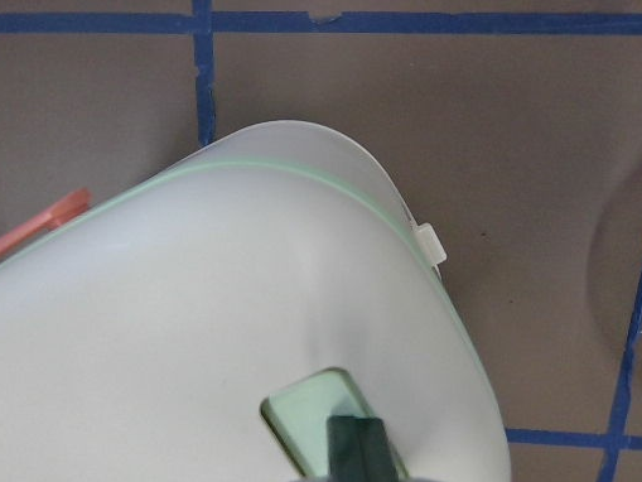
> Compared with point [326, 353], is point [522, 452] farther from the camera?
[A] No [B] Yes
B
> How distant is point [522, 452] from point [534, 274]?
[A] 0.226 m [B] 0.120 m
B
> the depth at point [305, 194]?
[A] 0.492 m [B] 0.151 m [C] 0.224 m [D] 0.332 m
B
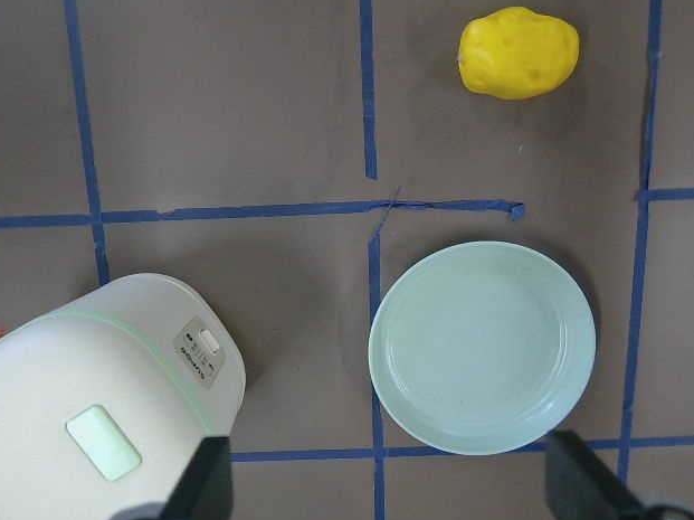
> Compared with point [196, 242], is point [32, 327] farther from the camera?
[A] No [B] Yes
A
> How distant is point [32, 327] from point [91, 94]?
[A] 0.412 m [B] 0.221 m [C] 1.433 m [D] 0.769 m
B
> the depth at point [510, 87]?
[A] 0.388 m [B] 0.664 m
A
